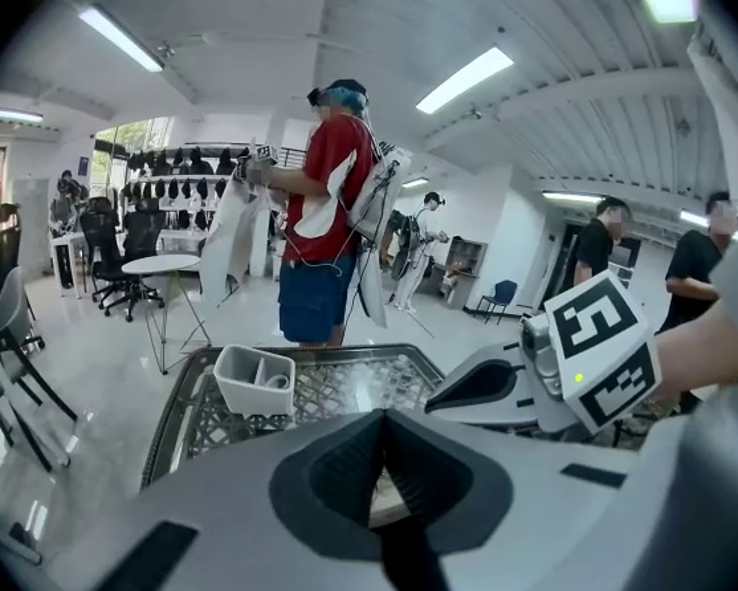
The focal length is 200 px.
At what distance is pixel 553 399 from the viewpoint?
9.4cm

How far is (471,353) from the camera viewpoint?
2062 millimetres

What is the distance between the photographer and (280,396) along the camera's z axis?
0.275m

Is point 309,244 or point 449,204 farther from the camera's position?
point 449,204

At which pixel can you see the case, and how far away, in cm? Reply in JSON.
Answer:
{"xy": [240, 387], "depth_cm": 24.7}

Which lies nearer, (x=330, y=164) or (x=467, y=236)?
(x=330, y=164)

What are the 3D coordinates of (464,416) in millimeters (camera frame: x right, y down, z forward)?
(78, 100, 137)

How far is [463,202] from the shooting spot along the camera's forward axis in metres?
3.599

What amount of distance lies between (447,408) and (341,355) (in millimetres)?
374

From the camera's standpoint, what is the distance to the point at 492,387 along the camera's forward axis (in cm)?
16.2

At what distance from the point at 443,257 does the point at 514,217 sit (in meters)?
1.601

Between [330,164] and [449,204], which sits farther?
[449,204]

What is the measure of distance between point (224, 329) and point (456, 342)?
245.9cm

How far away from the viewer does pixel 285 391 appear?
0.910 ft

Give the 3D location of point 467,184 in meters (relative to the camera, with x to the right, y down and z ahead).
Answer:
(1.929, -2.248, 3.492)

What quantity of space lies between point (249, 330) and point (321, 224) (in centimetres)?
140.4

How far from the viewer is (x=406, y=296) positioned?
287.1 centimetres

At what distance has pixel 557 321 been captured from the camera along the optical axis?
0.112m
